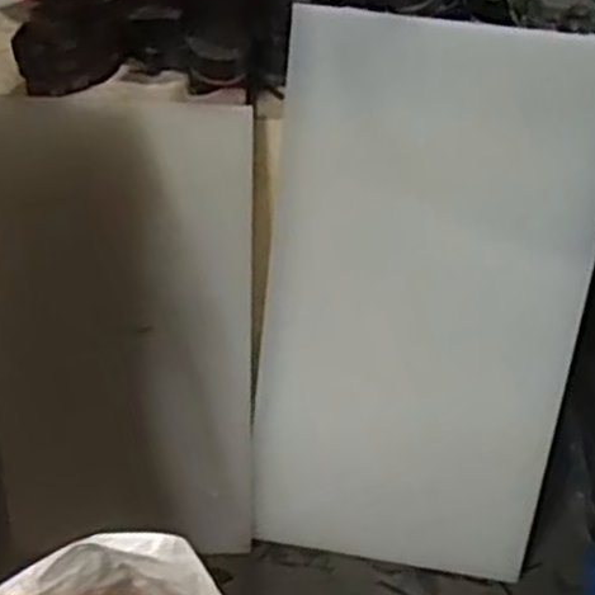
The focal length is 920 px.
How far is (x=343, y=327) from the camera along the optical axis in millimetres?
1505

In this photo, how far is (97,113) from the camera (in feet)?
4.435

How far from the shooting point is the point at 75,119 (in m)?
1.356

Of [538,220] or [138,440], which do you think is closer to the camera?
[538,220]

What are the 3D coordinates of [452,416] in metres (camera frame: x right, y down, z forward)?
(0.260, 0.200, 1.529)

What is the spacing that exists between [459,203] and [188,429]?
58.5cm

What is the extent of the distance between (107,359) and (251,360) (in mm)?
236

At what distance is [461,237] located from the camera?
1.446 m

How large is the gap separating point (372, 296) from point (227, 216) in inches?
10.50

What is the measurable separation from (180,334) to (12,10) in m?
0.631

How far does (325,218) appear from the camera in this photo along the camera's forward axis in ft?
4.771

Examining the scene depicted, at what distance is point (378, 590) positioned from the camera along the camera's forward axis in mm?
1440

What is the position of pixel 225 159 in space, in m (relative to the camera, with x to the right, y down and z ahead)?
(-0.107, -0.204, 1.381)

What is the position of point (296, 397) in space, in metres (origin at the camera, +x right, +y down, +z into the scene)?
(-0.002, 0.169, 1.547)

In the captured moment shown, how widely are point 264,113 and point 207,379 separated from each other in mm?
441

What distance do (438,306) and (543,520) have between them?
0.412m

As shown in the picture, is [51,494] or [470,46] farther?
[51,494]

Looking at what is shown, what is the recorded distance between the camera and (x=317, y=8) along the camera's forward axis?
1351 millimetres

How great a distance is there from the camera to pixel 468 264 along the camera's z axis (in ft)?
4.777

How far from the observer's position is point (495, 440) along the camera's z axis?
4.984 ft
